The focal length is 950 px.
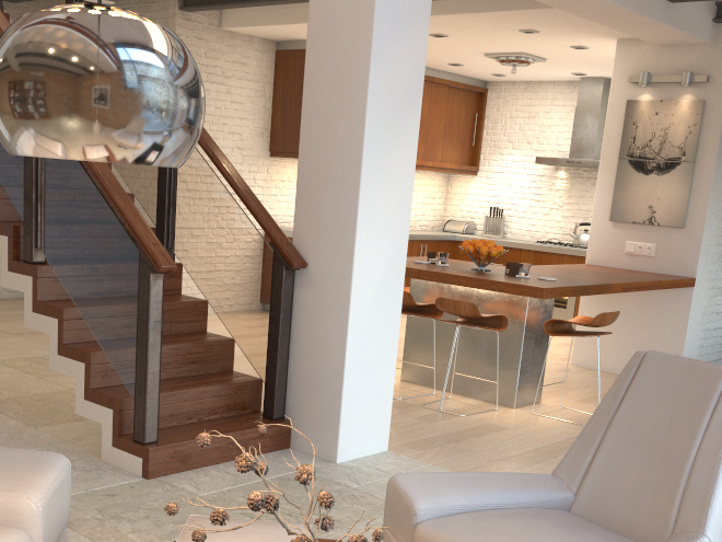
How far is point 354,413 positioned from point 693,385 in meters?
2.27

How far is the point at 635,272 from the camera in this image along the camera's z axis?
8.20m

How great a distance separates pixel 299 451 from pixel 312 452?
9 cm

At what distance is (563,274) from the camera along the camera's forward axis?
24.2 feet

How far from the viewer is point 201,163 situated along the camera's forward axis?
5599 mm

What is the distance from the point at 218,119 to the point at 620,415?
7.13m

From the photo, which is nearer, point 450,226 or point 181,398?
point 181,398

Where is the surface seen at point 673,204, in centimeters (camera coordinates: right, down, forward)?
(258, -53, 818)

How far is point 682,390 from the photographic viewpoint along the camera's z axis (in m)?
3.21

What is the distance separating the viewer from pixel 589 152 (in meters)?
11.3

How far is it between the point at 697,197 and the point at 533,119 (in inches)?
169

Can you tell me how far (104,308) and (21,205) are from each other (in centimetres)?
90

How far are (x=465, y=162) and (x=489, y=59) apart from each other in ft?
7.20

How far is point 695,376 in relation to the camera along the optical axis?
320 cm

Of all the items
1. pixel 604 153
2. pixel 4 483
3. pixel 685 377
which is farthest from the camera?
pixel 604 153

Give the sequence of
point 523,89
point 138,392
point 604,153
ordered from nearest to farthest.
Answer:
1. point 138,392
2. point 604,153
3. point 523,89

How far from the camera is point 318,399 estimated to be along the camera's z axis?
5128mm

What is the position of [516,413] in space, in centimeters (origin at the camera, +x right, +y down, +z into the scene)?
(109, 99, 663)

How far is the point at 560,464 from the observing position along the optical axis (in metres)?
3.43

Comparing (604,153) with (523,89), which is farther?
(523,89)

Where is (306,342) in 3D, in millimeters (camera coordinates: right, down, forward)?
(-295, 388, 5176)

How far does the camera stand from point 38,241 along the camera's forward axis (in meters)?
5.10

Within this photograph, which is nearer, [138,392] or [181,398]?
[138,392]
